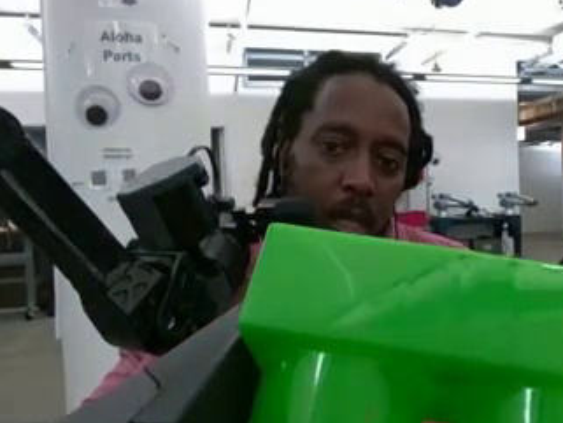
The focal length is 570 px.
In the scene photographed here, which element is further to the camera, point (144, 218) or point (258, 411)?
point (144, 218)

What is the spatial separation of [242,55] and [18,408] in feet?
10.47

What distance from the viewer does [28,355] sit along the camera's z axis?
150.14 inches

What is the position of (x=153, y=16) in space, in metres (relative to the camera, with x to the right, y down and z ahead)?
(-0.509, -0.800, 2.474)

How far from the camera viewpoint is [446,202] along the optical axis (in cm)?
480.8

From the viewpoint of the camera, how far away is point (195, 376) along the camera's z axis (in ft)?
0.25

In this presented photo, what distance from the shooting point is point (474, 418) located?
7.6 centimetres

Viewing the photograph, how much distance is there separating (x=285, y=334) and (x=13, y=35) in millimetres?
5237

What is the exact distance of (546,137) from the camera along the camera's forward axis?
519.3 cm

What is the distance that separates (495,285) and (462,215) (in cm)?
492.4

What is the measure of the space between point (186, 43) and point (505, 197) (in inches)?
134.31

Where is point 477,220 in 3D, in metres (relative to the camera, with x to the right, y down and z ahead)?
(1.684, 0.073, 4.652)

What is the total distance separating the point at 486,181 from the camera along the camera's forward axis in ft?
16.42

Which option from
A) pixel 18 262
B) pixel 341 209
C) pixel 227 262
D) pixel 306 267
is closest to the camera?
pixel 306 267

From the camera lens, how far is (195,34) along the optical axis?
8.647 feet

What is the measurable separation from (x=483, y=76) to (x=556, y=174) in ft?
4.04

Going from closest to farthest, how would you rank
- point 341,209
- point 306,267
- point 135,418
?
1. point 135,418
2. point 306,267
3. point 341,209

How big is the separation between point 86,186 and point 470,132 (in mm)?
3691

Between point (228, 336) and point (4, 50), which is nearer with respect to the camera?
point (228, 336)

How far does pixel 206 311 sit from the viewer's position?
0.45 meters

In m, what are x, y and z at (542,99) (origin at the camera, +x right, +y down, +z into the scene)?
(2.521, -1.094, 5.156)

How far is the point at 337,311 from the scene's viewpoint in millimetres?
81

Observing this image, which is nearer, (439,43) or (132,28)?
(132,28)
